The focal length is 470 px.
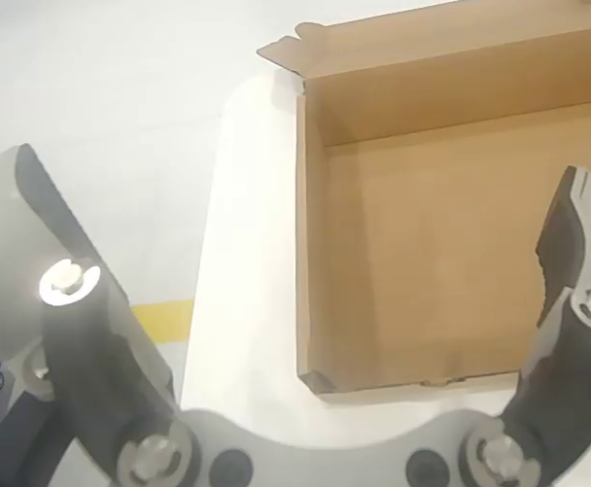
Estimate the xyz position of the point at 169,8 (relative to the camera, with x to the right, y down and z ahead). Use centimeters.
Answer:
(-59.7, -108.3, 204.5)

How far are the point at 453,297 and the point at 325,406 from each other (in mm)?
109

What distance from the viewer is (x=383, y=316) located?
326 mm

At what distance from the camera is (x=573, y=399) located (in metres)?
0.069

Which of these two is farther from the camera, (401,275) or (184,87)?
(184,87)

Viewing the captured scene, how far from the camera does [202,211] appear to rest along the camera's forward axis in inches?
55.77

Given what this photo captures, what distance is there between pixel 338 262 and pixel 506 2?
0.410 metres

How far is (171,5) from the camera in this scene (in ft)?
6.720

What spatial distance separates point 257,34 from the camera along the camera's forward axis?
1.767m

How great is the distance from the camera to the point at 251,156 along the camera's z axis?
425 mm

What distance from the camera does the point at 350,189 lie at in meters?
0.381

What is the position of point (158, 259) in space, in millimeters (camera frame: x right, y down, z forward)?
(-386, 40, 1382)

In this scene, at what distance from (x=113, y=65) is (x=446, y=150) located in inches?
75.17

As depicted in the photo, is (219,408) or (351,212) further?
(351,212)

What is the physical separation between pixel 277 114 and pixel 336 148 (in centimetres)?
8.1

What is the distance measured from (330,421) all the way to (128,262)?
1204 millimetres

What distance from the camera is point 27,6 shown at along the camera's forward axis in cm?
244.1

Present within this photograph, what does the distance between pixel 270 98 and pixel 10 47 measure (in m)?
2.416

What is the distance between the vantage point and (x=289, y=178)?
40.4 centimetres

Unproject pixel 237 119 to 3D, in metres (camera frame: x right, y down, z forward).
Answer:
(-0.058, -0.122, 0.452)

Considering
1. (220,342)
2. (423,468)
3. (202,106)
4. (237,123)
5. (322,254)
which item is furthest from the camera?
(202,106)

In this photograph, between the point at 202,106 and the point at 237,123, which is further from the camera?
the point at 202,106

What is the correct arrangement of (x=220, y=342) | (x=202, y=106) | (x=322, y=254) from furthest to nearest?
(x=202, y=106)
(x=220, y=342)
(x=322, y=254)
